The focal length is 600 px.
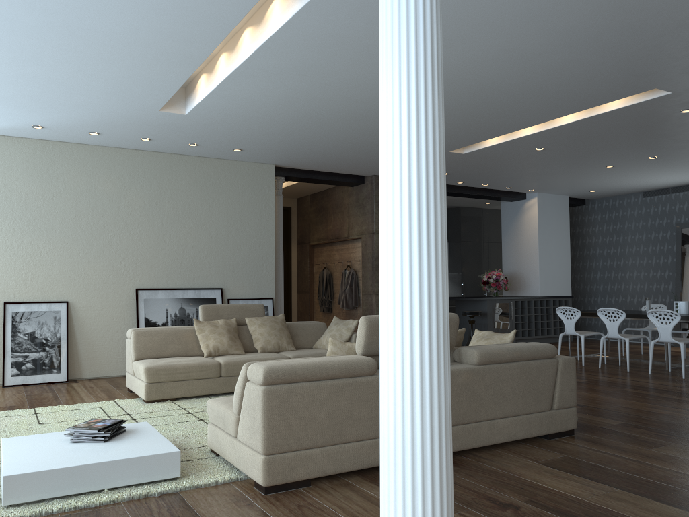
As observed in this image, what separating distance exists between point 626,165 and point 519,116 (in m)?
3.70

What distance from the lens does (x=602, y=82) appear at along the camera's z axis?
5492mm

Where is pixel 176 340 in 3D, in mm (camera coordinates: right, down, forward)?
(-1834, 893, 6520)

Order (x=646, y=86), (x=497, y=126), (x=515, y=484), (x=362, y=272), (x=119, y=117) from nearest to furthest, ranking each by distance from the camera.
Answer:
(x=515, y=484) → (x=646, y=86) → (x=119, y=117) → (x=497, y=126) → (x=362, y=272)

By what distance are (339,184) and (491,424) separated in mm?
6631

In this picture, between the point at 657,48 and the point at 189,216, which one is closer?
the point at 657,48

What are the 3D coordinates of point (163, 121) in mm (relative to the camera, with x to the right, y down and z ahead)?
(-2025, -1529, 6662)

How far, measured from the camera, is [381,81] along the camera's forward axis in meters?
1.52

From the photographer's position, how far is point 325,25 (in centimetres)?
427

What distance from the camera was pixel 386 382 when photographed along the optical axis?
4.78 feet

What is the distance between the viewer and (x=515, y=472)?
361 cm

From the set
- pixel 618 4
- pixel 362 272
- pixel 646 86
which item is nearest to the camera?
pixel 618 4

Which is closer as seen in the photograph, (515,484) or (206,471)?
(515,484)

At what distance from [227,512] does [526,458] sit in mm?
1997

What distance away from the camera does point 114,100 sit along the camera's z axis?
5915 millimetres

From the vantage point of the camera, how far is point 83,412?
17.6ft

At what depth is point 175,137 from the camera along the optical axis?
7.37 m

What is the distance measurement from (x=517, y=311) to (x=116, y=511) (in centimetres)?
970

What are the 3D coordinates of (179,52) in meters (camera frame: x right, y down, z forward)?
(-1.31, -1.63, 4.72)

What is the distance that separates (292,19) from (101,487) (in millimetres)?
3200

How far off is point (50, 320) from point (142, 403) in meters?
2.37

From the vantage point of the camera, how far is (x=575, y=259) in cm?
1321

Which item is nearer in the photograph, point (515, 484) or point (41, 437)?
point (515, 484)
